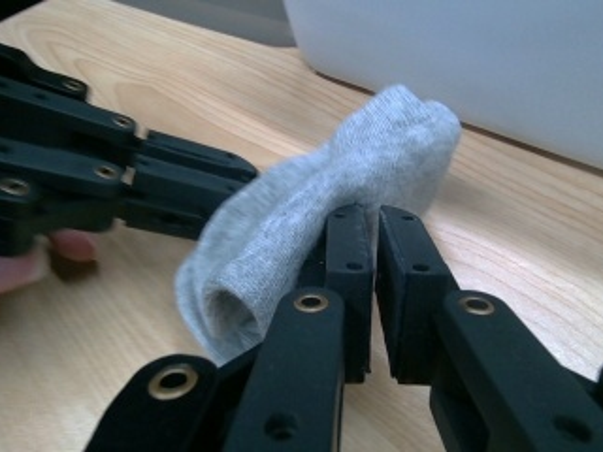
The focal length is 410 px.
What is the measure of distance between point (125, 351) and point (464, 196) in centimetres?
13.2

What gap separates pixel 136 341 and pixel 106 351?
0.035ft

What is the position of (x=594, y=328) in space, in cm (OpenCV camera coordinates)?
(8.5, 3.0, 11.1)

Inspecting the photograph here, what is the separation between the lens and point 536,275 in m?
0.125

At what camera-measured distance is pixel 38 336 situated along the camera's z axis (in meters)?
0.155

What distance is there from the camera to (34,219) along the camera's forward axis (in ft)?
0.355

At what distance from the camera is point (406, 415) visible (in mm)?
110

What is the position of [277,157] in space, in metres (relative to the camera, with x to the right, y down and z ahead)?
(-0.010, -0.031, 0.186)

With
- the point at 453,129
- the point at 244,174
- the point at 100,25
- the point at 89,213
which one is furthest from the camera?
the point at 100,25

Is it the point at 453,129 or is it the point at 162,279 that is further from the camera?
the point at 162,279

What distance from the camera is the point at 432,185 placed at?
0.105m

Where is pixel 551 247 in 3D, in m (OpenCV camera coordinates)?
(0.083, 0.007, 0.129)

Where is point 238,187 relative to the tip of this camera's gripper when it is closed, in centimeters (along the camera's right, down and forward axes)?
(-3.9, -1.9, 2.7)

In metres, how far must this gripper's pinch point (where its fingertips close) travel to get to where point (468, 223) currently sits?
0.052

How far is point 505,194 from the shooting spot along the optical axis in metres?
0.146

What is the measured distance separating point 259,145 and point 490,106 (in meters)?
0.102

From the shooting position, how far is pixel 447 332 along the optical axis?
6.4 centimetres

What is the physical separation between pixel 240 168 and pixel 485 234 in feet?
0.291

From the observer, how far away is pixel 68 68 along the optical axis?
0.282 m

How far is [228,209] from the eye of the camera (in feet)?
0.380

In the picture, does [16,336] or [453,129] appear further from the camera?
[16,336]

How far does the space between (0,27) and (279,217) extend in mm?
381

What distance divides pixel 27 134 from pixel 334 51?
5.08 inches

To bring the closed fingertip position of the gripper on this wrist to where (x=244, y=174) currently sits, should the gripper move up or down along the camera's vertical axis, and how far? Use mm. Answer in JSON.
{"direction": "up", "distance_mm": 25}

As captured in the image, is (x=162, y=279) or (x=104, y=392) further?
(x=162, y=279)

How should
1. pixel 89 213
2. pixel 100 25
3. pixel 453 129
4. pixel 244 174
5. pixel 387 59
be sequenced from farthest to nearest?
pixel 100 25 → pixel 387 59 → pixel 244 174 → pixel 89 213 → pixel 453 129

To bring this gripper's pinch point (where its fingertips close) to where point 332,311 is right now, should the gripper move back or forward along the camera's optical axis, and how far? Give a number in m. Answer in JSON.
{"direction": "back", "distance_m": 0.046}
